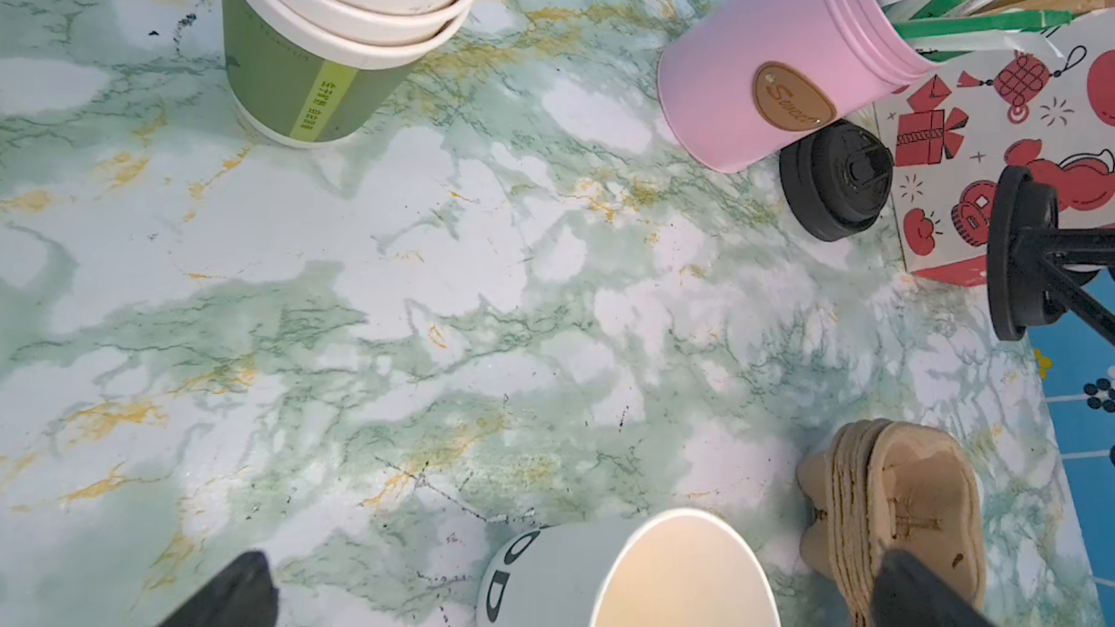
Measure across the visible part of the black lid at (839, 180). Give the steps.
Physical size ≈ 9.4 cm
Edges: (790, 206), (890, 155)
Size in pixels = √((890 - 790)² + (206 - 155)²) = 112 px
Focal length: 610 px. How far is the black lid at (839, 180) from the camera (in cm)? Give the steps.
Depth = focal length × physical size / size in pixels = 610 × 9.4 / 112 = 51.2 cm
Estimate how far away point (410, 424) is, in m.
0.285
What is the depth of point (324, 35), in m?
0.196
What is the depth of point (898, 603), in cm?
8.9
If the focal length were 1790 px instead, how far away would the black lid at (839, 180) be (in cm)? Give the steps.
Depth = focal length × physical size / size in pixels = 1790 × 9.4 / 112 = 150.2 cm
